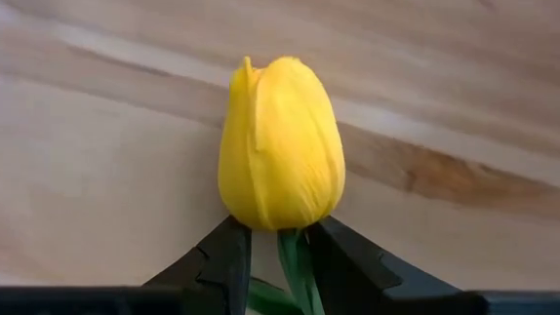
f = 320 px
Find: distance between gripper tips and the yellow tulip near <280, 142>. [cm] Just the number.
3.8
